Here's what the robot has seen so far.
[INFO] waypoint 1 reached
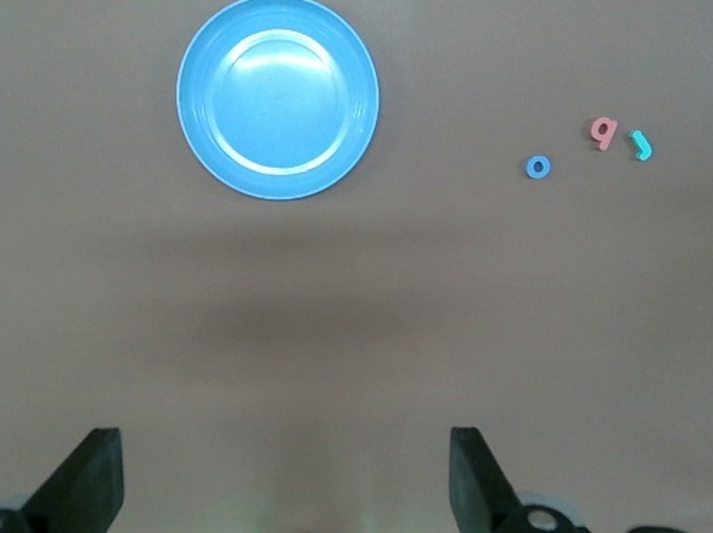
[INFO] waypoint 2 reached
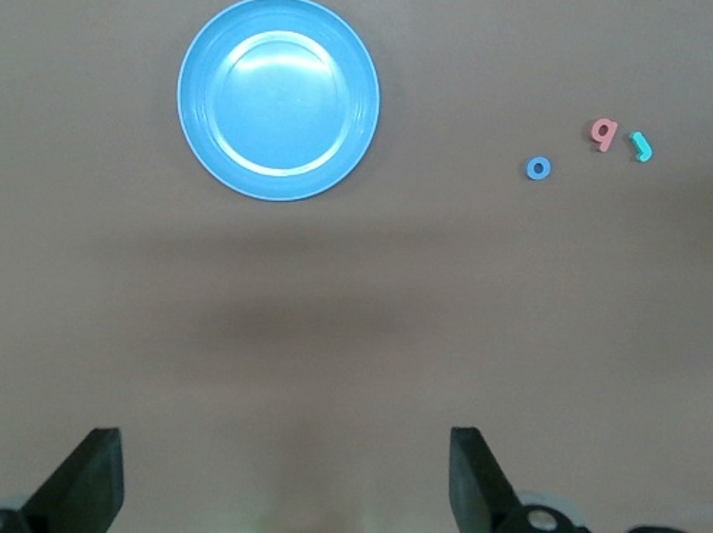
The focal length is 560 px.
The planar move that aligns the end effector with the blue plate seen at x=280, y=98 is 1 inch to the left and 6 inches up.
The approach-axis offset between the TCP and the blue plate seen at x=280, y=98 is 16 inches.
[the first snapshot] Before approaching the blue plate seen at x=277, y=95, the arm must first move 1 inch to the left and 6 inches up.
